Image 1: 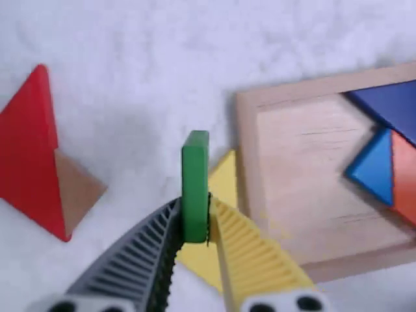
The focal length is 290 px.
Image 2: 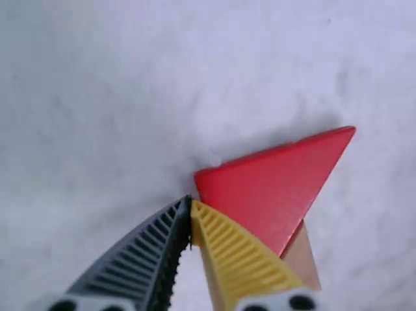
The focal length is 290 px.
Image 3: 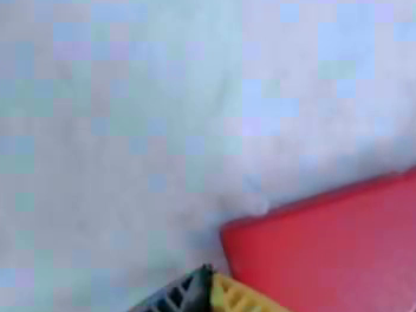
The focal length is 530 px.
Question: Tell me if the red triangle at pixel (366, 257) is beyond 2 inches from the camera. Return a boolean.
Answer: True

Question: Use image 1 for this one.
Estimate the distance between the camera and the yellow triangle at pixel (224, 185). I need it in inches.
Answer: 6.5

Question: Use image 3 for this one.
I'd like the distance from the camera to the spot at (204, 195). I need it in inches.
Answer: 4.8

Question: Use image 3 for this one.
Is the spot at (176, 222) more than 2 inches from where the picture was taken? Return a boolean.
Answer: True

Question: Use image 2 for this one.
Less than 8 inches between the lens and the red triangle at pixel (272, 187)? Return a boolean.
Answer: True

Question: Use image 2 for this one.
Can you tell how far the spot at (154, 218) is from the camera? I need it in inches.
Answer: 4.2

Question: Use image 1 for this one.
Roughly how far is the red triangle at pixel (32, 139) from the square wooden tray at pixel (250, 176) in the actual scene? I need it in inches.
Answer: 4.6

